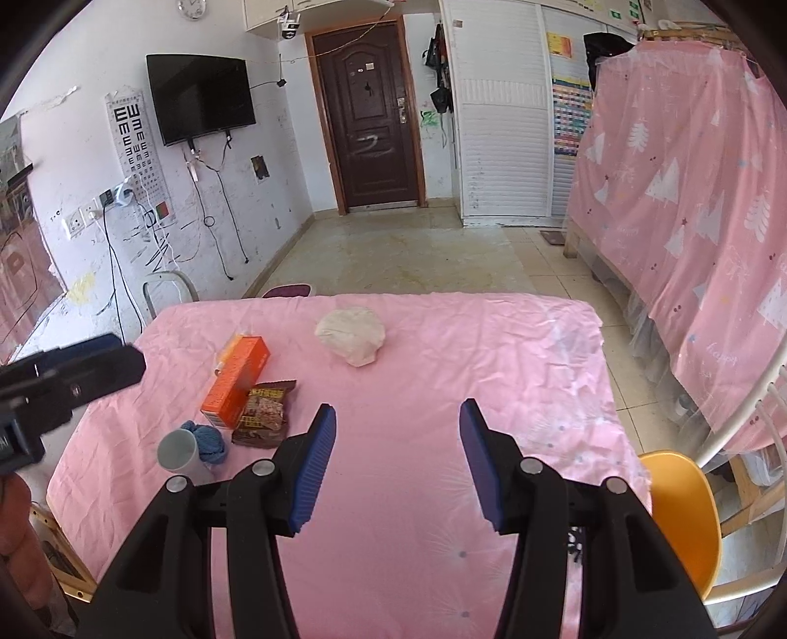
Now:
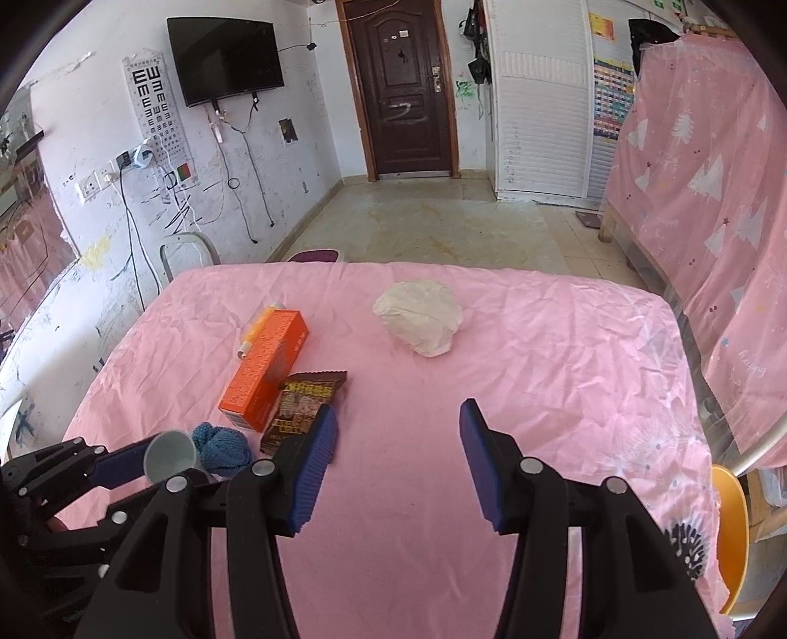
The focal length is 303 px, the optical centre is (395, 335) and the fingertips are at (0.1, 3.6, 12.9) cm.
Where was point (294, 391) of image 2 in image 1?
[255, 394]
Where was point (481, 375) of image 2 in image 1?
[398, 378]
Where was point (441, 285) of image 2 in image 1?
[368, 310]
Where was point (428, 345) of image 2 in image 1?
[355, 357]
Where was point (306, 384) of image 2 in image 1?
[264, 389]
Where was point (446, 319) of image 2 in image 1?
[368, 336]
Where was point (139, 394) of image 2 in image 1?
[134, 408]
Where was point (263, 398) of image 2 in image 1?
[234, 402]
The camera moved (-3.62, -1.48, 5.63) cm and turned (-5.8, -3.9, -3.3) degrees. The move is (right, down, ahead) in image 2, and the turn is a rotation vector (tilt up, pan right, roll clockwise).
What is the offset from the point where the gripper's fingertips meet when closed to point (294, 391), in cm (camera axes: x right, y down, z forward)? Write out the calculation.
In image 1: (255, 394)
Lens distortion: too large to triangulate
Depth by eye: about 16.8 cm
Right of the camera: about -5.9 cm
Down from the camera: about 3.3 cm
From the fingertips = (right, down, depth) - fingertips = (-5.9, 3.3, 16.8) - (0.1, 3.6, 12.9) = (-6.0, -0.3, 3.9) cm
Between the fingers? no
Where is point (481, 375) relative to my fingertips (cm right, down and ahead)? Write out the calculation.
In image 1: (398, 378)
Lens distortion: small
Without the rotation = (398, 378) rotated by (5.8, 3.9, 3.3) degrees = (417, 348)
Shift in x = 417 - 481 = -64 px
Pixels from centre = 417 - 395 = 22 px
Depth = (focal length * move right - pixels from centre * move ahead) / shift = (303 * (-3.62) - 22 * 5.63) / (-64) = (-1096.86 - 123.86) / (-64) = -1220.72 / (-64) = 19.1 cm
Right of the camera: about 5.7 cm
Down from the camera: about 2.7 cm
From the fingertips = (right, down, depth) - fingertips = (5.7, 2.7, 19.1) - (0.1, 3.6, 12.9) = (5.6, -0.9, 6.2) cm
Between the fingers? no
